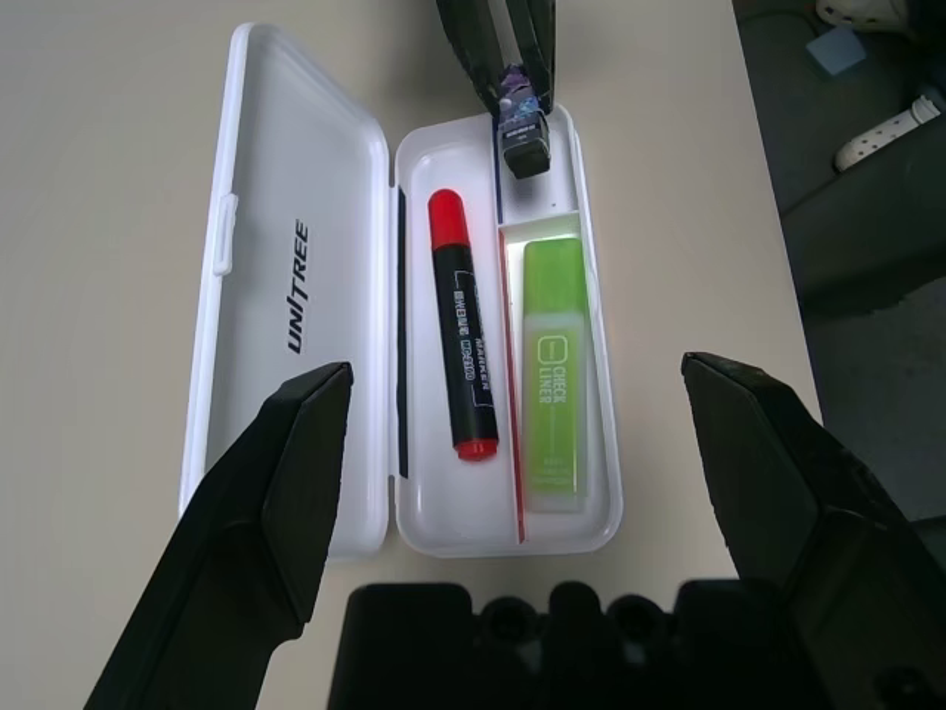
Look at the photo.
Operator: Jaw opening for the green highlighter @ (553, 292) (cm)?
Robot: approximately 2.3 cm
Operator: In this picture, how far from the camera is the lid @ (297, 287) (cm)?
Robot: approximately 21.6 cm
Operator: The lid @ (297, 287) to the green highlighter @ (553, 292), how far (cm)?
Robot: approximately 10.0 cm
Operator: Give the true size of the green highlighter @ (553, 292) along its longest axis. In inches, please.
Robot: approximately 4.3 in
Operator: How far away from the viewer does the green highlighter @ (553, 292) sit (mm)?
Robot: approximately 237 mm
